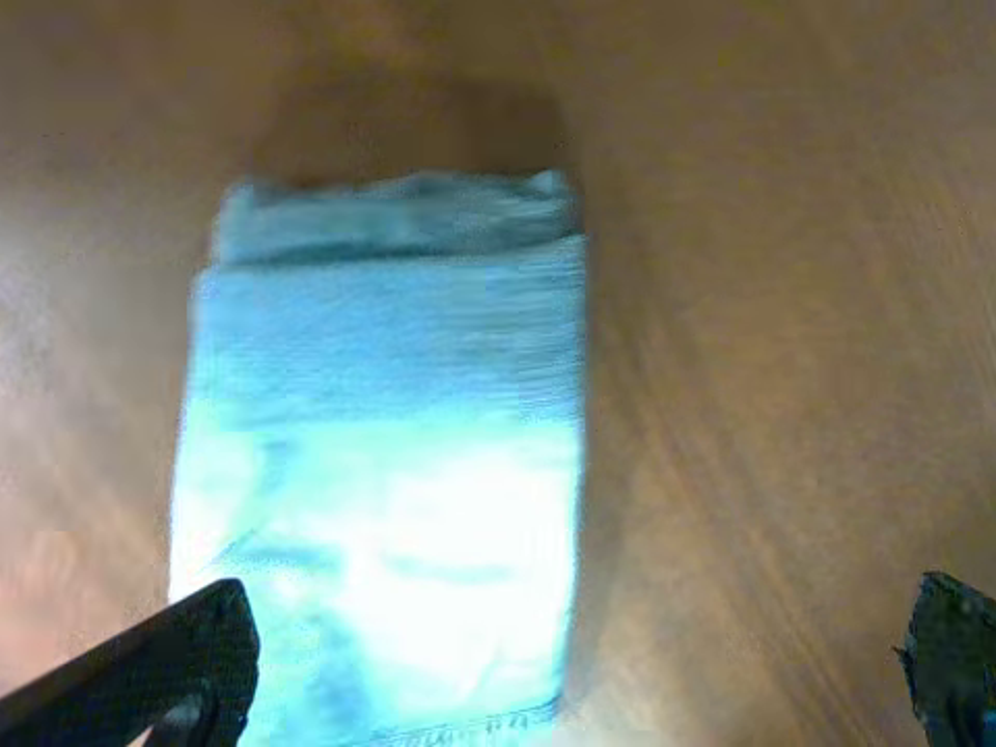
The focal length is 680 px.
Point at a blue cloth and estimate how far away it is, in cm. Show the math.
Position in the image: (380, 459)
Edge pixels: (179, 455), (581, 462)
Size in the image = √((581 − 179)² + (462 − 455)²) = 402 px
Actual size ≈ 15.1 cm
Distance = focal length × actual size ÷ size in the image = 680 × 15.1 ÷ 402 = 25.5 cm
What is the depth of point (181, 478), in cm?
24.6
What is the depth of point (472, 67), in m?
0.291
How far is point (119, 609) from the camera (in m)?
0.292
